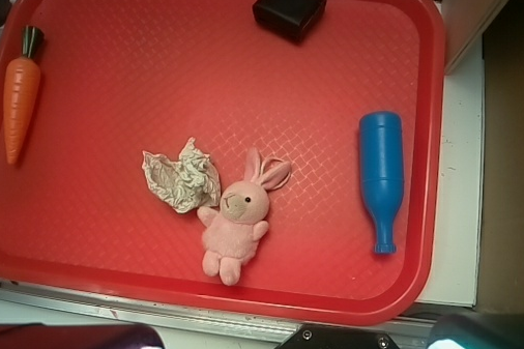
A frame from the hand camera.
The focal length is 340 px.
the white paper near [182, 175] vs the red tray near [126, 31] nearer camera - the white paper
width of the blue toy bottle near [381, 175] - 0.032 m
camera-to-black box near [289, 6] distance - 0.279 m
